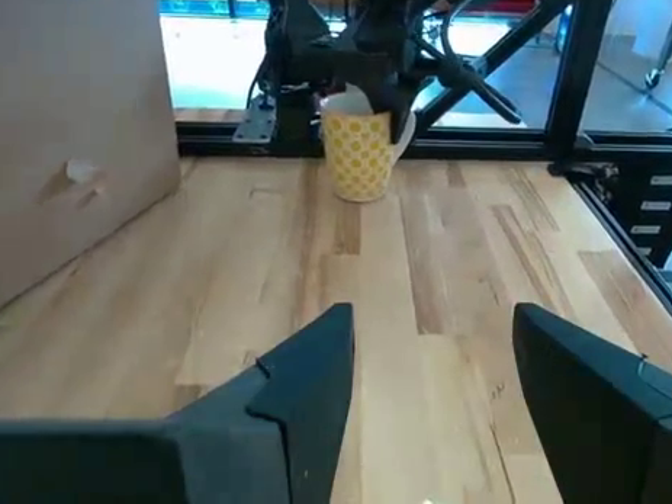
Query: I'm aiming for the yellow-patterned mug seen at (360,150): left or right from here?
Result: left
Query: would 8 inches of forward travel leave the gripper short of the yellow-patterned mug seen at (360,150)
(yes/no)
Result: yes
